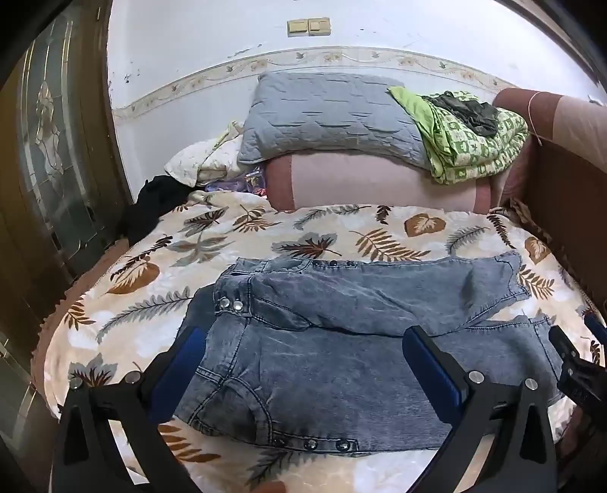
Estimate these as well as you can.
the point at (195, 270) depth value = 45.8 cm.
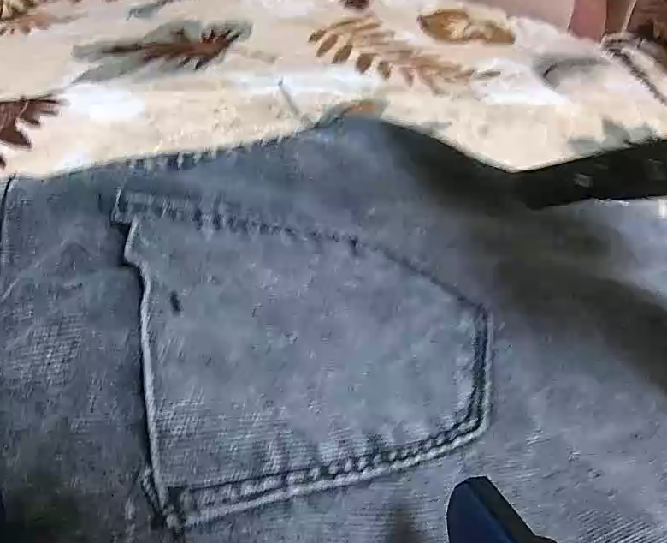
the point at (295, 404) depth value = 13.8 cm.
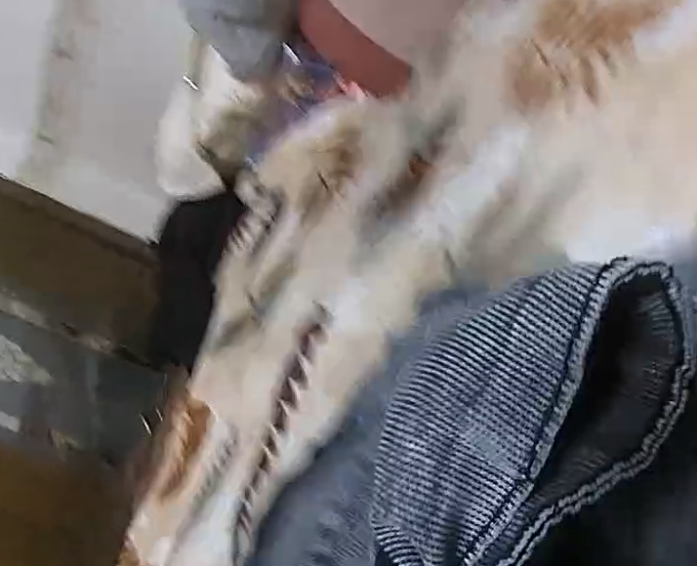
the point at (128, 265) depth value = 143.8 cm.
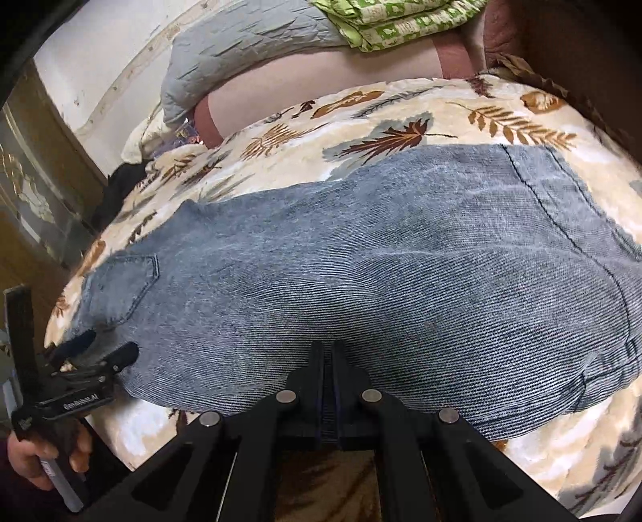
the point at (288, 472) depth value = 9.3 cm.
